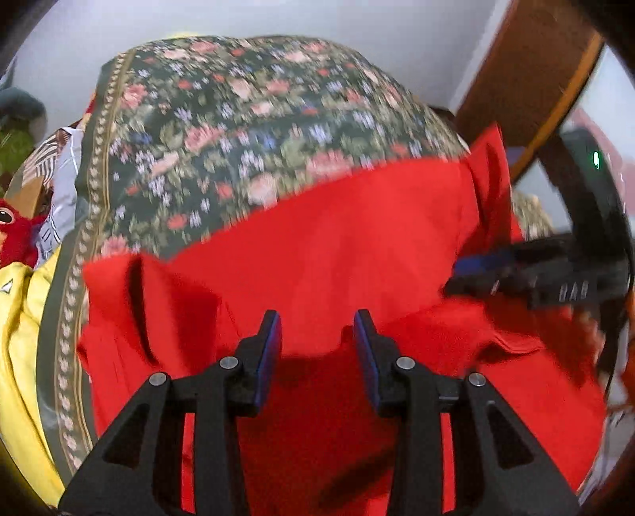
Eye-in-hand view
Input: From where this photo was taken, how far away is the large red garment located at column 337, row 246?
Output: About 170 mm.
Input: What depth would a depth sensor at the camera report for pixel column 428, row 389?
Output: Maybe 63 mm.
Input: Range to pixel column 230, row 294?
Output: I'd estimate 166 mm.
